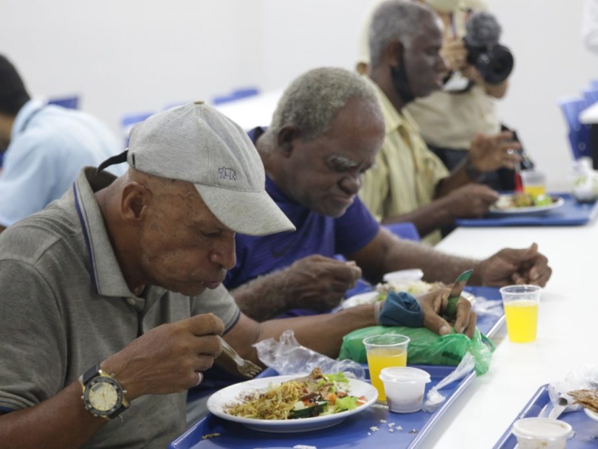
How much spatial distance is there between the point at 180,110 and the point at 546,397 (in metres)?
0.78

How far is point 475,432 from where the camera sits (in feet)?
4.68

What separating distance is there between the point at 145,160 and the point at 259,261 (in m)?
0.94

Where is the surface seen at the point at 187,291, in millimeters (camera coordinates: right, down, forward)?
(-195, 117, 1543)

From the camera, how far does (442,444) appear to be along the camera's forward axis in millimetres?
1393

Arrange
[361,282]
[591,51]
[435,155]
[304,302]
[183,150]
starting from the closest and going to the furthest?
1. [183,150]
2. [304,302]
3. [361,282]
4. [435,155]
5. [591,51]

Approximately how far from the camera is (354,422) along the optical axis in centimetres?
147

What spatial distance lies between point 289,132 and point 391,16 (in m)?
1.33

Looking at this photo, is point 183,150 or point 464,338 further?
point 464,338

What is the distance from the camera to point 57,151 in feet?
11.3

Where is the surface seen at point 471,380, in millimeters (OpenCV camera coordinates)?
(321, 290, 1633)

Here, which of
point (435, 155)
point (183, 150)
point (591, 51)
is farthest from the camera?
point (591, 51)

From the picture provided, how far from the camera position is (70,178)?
3446 mm

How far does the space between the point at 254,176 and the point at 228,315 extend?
1.62ft

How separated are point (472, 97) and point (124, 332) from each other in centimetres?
280

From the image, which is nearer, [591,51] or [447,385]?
[447,385]

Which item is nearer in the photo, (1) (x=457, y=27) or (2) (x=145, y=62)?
(1) (x=457, y=27)

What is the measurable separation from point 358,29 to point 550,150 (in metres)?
2.10

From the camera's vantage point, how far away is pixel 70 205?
1553 millimetres

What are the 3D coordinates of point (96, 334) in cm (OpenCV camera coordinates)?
(-35, 19, 154)

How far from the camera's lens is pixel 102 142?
12.0 feet

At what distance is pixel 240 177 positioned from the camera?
4.68 ft

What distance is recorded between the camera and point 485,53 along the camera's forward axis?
3874 mm
